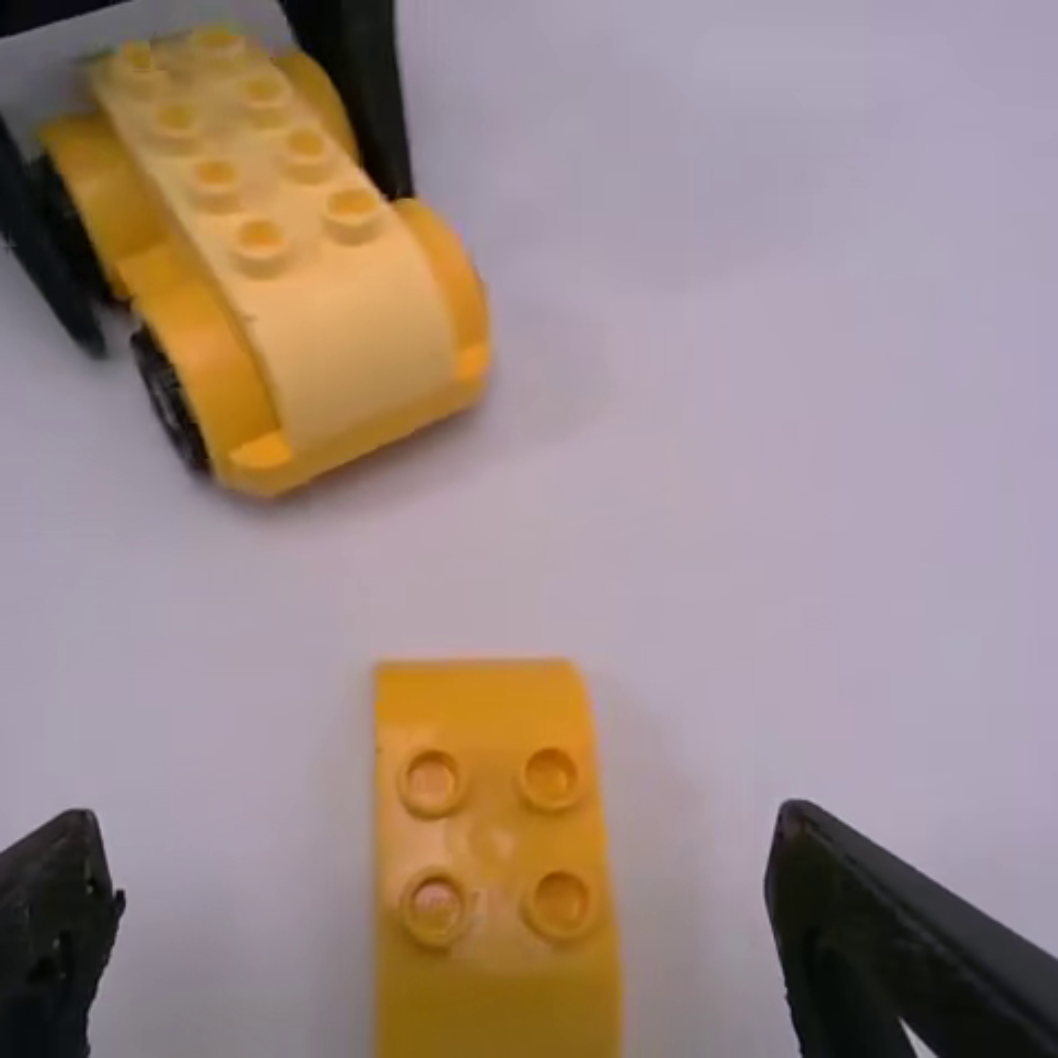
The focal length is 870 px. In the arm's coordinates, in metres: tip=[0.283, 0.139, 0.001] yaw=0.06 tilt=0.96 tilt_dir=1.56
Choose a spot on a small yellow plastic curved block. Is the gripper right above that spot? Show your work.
Small yellow plastic curved block: pixel (494, 862)
Spot straight below the gripper: (429, 877)
Gap right in the image ~ 0.008 m
Gap up in the image ~ 0.002 m
Image right, in the arm's axes = (cos(yaw), sin(yaw)) = (cos(0.06), sin(0.06)) = (0.998, 0.060)
Image up, in the arm's axes = (-sin(yaw), cos(yaw)) = (-0.060, 0.998)
Move = gap right * image right + gap up * image up = 0.008 * (0.998, 0.060) + 0.002 * (-0.060, 0.998) = (0.008, 0.002) m
Target = tip + move = (0.283, 0.139) + (0.008, 0.002) = (0.291, 0.141) m
Distance to move = sqrt(0.008**2 + 0.002**2) = 0.008 m
Lined up (within 0.02 m)? 0.008 < 0.02, so yes
